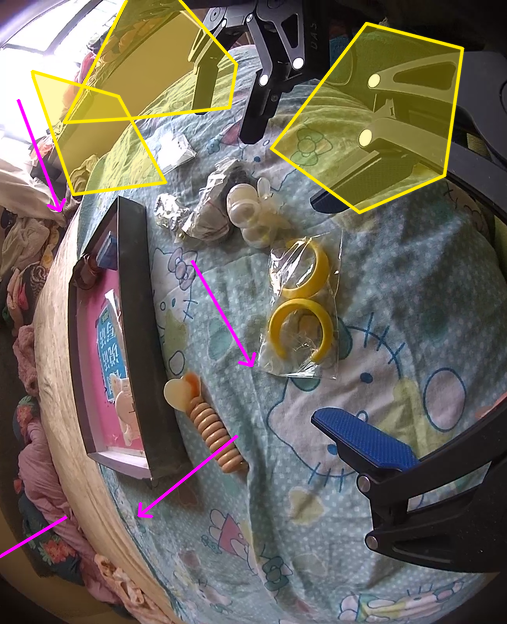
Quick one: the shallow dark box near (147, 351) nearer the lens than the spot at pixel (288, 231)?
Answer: No.
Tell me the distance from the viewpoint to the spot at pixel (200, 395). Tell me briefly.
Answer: About 16.8 cm from the camera.
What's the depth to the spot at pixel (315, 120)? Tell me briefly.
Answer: The spot at pixel (315, 120) sits about 14.4 cm away.
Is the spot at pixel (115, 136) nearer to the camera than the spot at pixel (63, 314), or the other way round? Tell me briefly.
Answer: The nearer one is the spot at pixel (63, 314).
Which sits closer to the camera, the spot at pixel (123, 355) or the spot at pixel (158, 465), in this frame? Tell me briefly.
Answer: The nearer one is the spot at pixel (158, 465).
